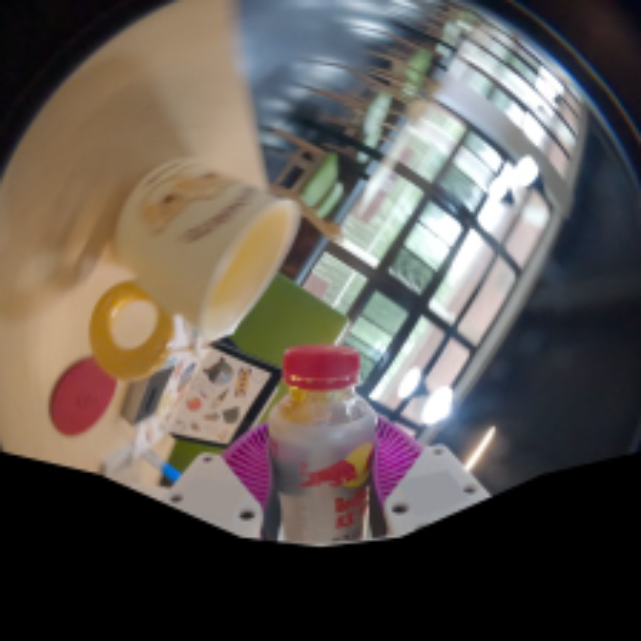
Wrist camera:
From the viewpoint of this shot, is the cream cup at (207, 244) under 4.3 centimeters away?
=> nope
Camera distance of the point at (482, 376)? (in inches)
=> Its depth is about 105.8 inches.
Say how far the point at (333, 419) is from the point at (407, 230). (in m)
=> Somewhere around 3.046 meters.
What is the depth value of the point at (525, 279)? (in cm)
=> 252.6 centimeters.
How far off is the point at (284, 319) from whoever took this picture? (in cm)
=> About 106.8 centimeters from the camera.
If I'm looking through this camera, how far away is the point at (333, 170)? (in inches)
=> The depth is 65.2 inches.
